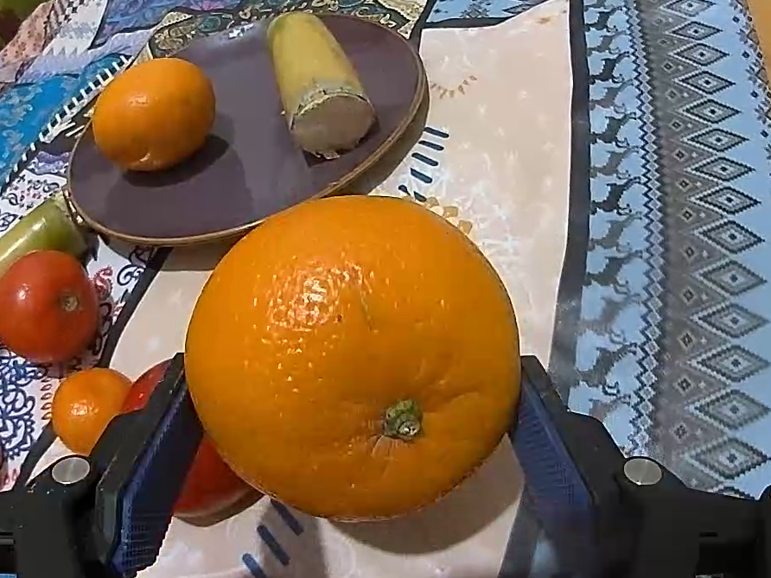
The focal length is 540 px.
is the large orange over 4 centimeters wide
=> Yes.
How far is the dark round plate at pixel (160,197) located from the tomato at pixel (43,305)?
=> 8.6 centimeters.
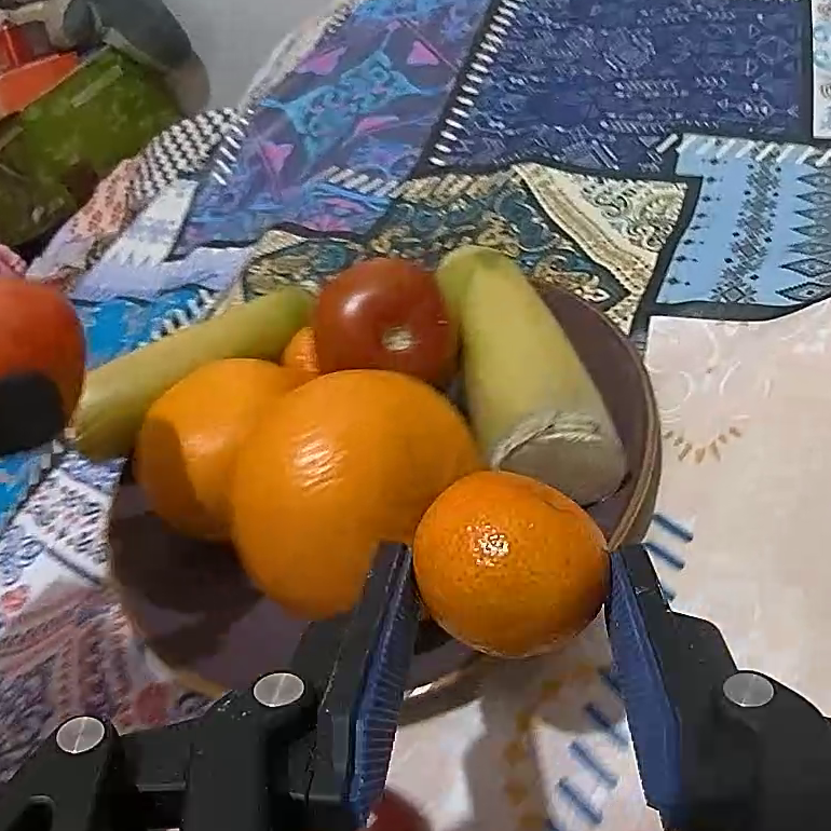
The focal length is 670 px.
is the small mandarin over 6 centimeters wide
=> No.
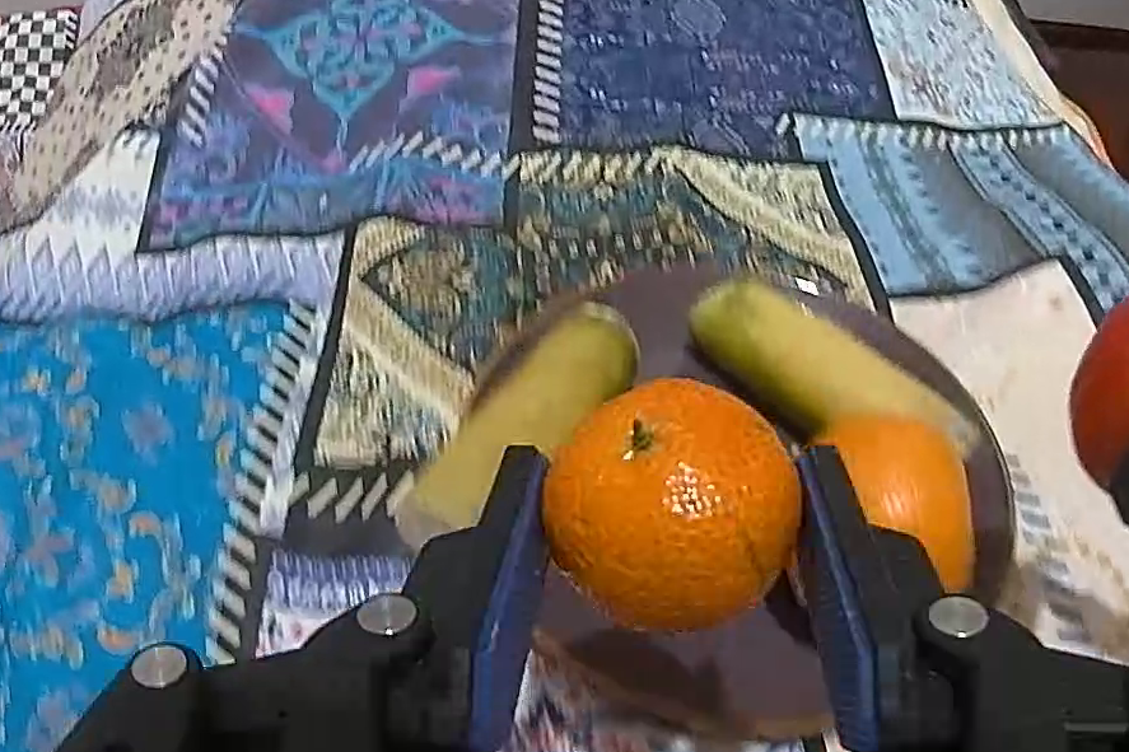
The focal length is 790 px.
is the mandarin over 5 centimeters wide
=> No.
